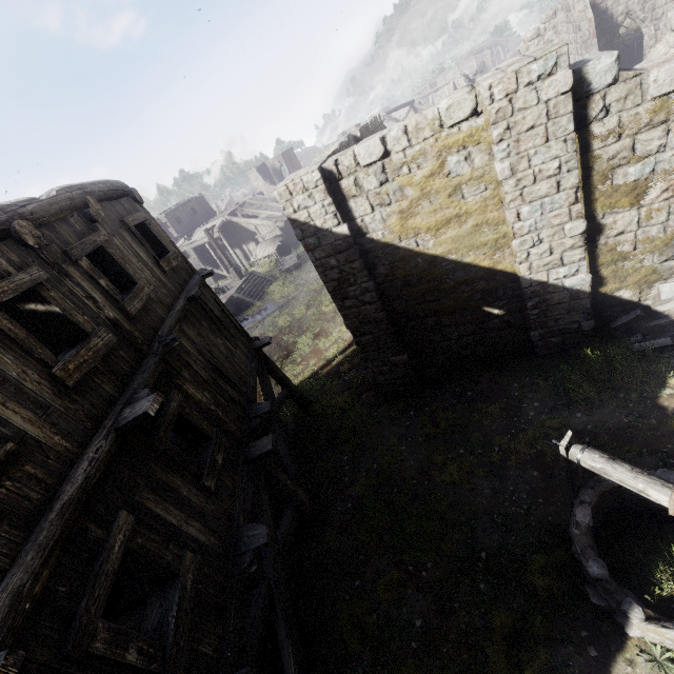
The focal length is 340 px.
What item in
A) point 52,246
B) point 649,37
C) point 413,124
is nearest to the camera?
point 52,246

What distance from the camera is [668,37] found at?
900cm

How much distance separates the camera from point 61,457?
12.4ft

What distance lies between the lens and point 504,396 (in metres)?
8.76

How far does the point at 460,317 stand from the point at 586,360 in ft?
9.90

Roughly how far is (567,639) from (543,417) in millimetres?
4001

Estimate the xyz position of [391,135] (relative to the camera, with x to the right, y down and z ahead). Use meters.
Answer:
(1.12, -4.18, 6.99)

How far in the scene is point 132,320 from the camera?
20.3 ft

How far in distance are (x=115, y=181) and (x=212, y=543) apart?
8.33m

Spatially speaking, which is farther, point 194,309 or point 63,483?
point 194,309

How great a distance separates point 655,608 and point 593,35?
78.1ft

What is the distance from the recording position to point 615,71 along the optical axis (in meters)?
5.64

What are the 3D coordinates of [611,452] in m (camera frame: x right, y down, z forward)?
(5.13, 2.16, 6.30)

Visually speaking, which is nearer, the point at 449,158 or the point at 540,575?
the point at 540,575

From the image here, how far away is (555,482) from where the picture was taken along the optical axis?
6527 millimetres

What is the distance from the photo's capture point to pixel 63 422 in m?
4.02

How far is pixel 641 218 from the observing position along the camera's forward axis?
6.90 meters

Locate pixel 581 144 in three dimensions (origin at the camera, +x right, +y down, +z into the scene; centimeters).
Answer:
(462, -363, 636)

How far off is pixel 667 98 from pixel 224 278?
125 feet

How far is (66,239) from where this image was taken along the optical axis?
5.70 meters

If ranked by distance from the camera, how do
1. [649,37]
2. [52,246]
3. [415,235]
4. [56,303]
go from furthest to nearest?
1. [649,37]
2. [415,235]
3. [52,246]
4. [56,303]

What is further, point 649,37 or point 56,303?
point 649,37

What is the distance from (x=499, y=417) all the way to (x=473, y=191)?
5.46 meters
